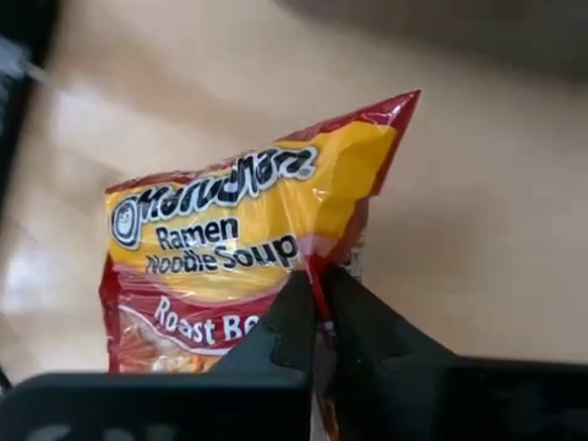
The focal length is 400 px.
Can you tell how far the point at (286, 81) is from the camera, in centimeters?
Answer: About 22 centimeters
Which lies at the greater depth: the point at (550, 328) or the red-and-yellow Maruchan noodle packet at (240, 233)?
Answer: The point at (550, 328)
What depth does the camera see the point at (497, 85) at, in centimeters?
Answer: About 16 centimeters
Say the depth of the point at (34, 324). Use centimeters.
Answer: About 36 centimeters
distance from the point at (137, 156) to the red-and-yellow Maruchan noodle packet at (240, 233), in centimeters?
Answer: About 22 centimeters
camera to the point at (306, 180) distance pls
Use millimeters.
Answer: About 99 millimeters
